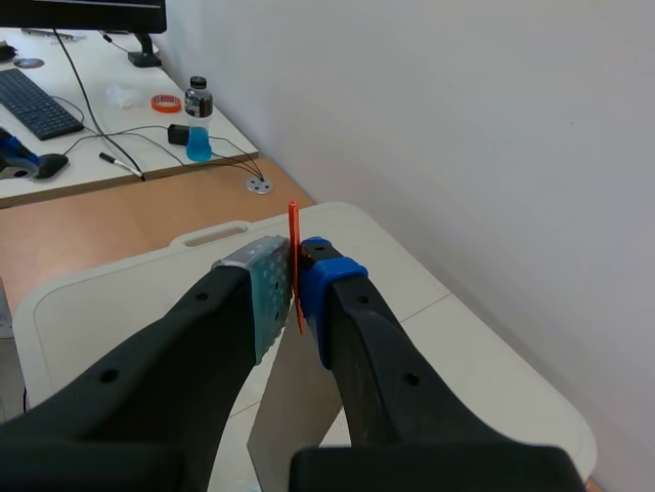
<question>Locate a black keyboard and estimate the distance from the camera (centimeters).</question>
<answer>(x=36, y=103), 113.0 centimeters</answer>
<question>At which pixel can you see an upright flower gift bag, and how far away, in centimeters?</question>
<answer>Not found</answer>
